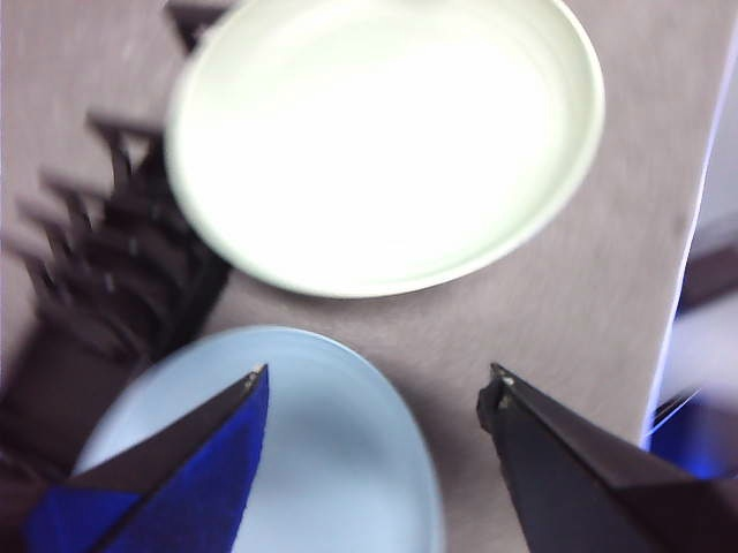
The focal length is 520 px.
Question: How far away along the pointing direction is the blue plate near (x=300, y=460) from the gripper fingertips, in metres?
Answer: 0.134 metres ahead.

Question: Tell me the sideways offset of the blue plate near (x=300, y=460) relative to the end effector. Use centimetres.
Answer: That's 4.4 centimetres to the left.

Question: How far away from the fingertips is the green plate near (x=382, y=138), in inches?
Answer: Close to 8.6 inches.

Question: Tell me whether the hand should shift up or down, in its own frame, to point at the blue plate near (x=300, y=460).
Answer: In the tool frame, the vertical direction toward the blue plate near (x=300, y=460) is down.

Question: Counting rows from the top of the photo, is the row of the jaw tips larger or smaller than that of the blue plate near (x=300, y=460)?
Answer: The row number is smaller for the jaw tips.

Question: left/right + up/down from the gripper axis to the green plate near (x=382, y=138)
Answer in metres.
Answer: Go 0.002 metres to the right and 0.039 metres up.

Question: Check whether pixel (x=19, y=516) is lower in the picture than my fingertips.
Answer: Yes.

